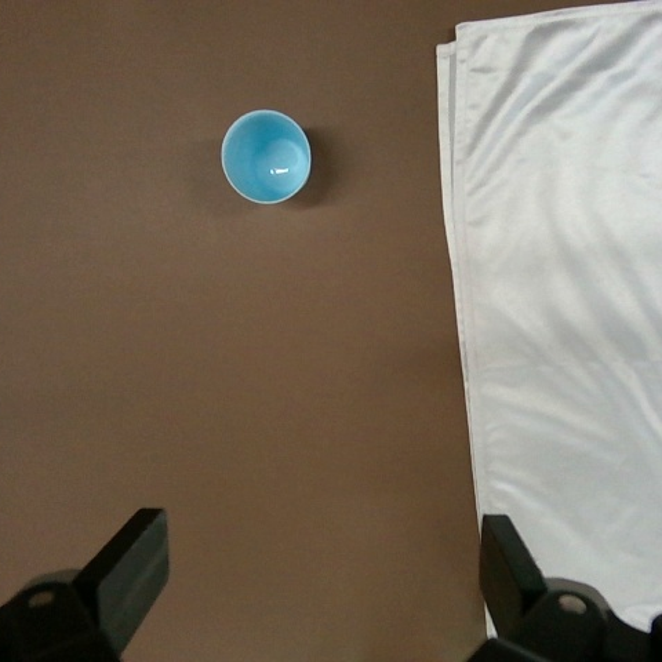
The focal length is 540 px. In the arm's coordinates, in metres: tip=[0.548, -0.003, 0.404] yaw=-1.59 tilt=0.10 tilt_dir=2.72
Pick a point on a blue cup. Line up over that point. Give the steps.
Blue cup: pixel (266, 152)
Spot straight below the gripper: (364, 326)
Gap right in the picture: about -0.092 m
Gap up in the picture: about 0.175 m
Picture right, in the arm's axes = (cos(yaw), sin(yaw)) = (cos(-1.59), sin(-1.59)) = (-0.019, -1.000)
Picture up, in the arm's axes = (-sin(yaw), cos(yaw)) = (1.000, -0.019)
Move = gap right * picture right + gap up * picture up = -0.092 * (-0.019, -1.000) + 0.175 * (1.000, -0.019) = (0.177, 0.089) m
New position = tip + move = (0.548, -0.003) + (0.177, 0.089) = (0.725, 0.086) m
Distance to move = sqrt(0.177^2 + 0.089^2) = 0.198 m
Lined up already (within 0.02 m)? 0.198 >= 0.02, so no
